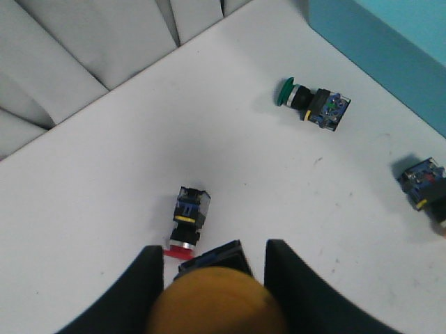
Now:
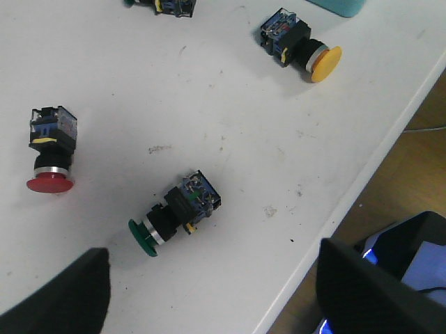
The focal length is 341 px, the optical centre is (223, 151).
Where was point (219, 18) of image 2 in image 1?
[361, 139]
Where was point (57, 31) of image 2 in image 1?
[212, 111]
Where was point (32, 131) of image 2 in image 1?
[177, 206]
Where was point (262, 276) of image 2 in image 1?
out of view
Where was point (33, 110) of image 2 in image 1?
[182, 188]
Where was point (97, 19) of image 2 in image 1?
[249, 109]
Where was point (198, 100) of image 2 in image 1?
[322, 215]
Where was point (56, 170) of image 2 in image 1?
[187, 246]
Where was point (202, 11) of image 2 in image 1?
[346, 128]
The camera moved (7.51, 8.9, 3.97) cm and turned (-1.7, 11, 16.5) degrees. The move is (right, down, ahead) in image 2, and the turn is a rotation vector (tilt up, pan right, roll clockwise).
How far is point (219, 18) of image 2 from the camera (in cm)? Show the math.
Match in image 1: (361, 139)
Lens distortion: small
Corrected for the turn = (361, 139) rotated by (1.7, -11, -16.5) degrees = (281, 102)
Shift in y = 102 - 18 = 84 px
Pixels from centre = 102 - 151 = -49 px
Depth = (focal length * move down - pixels from centre * move ahead) / shift = (341 * 8.9 - (-49) * 3.97) / 84 = (3034.9 - (-194.53)) / 84 = 3229.43 / 84 = 38.4 cm
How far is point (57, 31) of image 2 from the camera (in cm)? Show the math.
Match in image 1: (212, 111)
Lens distortion: small
Corrected for the turn = (212, 111) rotated by (1.7, -11, -16.5) degrees = (133, 114)
Shift in y = 114 - 31 = 83 px
Pixels from centre = 114 - 151 = -37 px
Depth = (focal length * move down - pixels from centre * move ahead) / shift = (341 * 8.9 - (-37) * 3.97) / 83 = (3034.9 - (-146.89)) / 83 = 3181.79 / 83 = 38.3 cm
